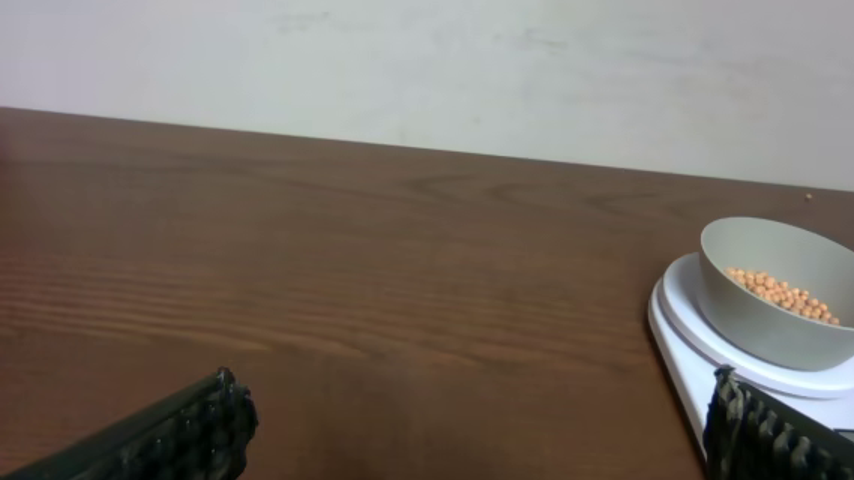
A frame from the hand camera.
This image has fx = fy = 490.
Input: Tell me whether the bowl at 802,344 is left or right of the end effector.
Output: Right
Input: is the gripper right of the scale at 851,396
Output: No
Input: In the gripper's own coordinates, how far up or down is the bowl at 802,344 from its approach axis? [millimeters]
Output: 103mm down
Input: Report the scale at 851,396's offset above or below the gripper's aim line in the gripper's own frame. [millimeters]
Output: 151mm down
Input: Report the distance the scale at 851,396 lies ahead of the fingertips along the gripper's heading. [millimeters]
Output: 156mm
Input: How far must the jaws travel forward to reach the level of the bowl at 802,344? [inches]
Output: 5.8in
